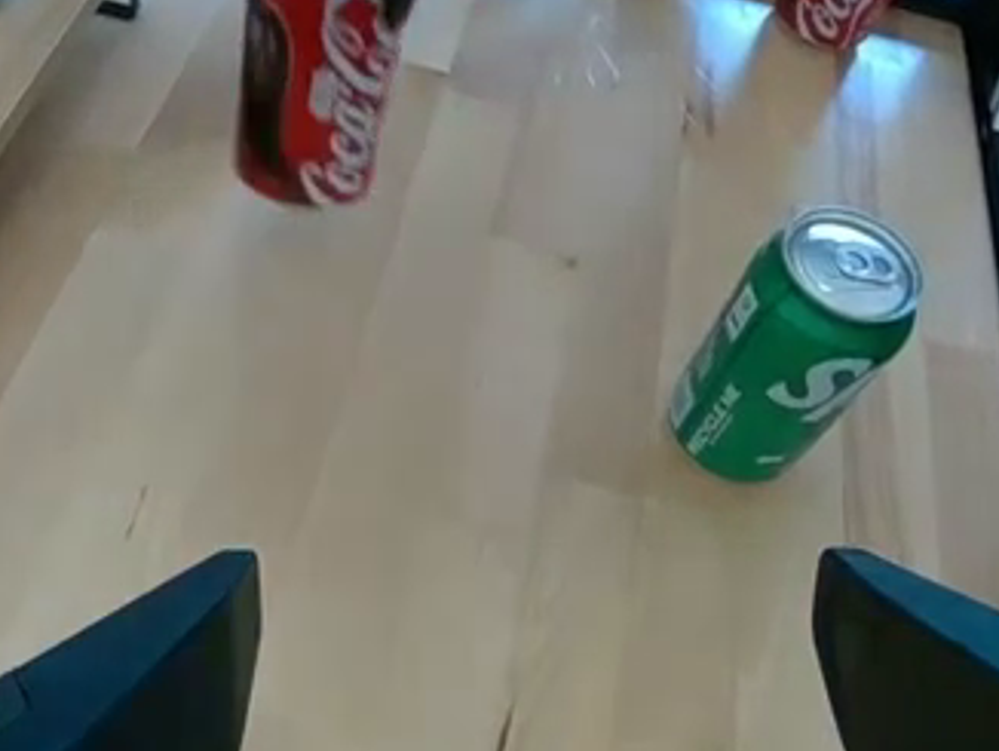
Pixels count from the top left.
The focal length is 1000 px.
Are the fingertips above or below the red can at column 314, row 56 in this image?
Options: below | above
below
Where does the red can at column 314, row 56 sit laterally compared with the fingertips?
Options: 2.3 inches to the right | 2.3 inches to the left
2.3 inches to the left
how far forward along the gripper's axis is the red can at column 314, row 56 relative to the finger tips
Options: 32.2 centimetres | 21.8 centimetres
32.2 centimetres
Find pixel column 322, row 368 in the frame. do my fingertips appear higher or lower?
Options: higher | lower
lower
